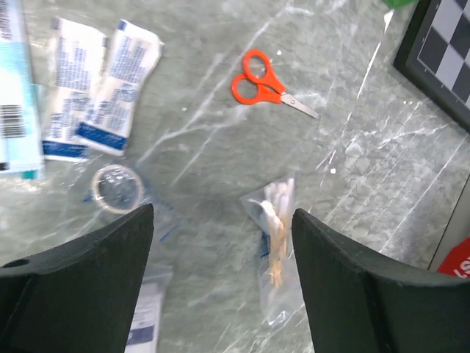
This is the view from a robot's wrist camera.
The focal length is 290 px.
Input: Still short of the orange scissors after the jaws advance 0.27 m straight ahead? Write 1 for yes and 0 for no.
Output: 0
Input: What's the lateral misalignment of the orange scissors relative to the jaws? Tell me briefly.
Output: Maybe 0.042 m right.
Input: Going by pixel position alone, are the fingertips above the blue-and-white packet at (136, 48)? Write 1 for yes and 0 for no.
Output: 0.
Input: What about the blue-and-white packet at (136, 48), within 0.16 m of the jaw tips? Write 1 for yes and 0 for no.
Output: 1
